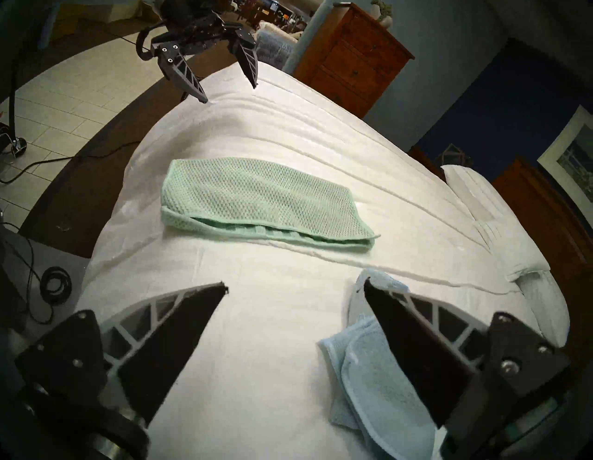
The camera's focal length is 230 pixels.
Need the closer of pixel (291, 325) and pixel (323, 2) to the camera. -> pixel (291, 325)
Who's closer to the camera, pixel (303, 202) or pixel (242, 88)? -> pixel (303, 202)
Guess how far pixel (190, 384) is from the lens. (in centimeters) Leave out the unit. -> 13.1
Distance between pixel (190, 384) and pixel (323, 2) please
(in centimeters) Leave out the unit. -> 242.4
